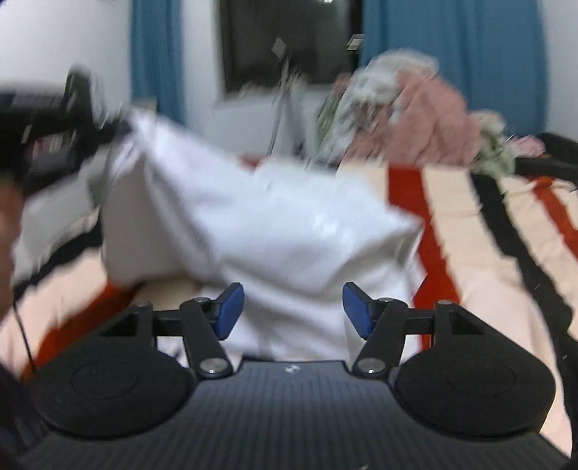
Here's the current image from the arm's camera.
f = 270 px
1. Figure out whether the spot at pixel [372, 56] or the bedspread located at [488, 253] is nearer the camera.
The bedspread located at [488, 253].
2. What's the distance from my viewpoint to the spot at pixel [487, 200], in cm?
44.8 centimeters.
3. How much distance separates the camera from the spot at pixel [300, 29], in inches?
60.3 inches.
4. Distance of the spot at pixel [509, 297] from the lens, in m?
0.247 meters.
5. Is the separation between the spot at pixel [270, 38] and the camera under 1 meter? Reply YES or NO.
NO.
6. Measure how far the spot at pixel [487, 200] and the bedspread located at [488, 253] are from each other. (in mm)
183 millimeters.
